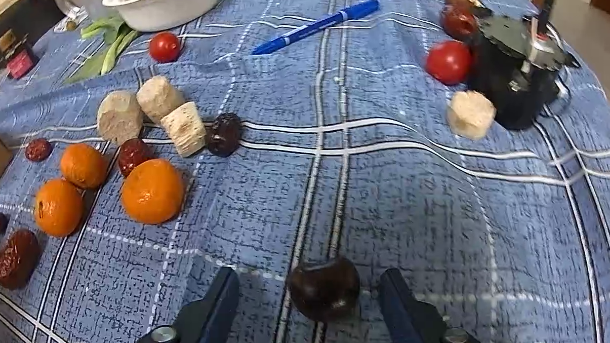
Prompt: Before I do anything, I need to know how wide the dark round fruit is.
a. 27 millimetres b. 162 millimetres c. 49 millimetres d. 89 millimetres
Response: a

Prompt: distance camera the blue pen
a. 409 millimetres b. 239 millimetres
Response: b

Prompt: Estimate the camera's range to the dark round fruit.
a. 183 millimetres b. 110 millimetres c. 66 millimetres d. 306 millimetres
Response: b

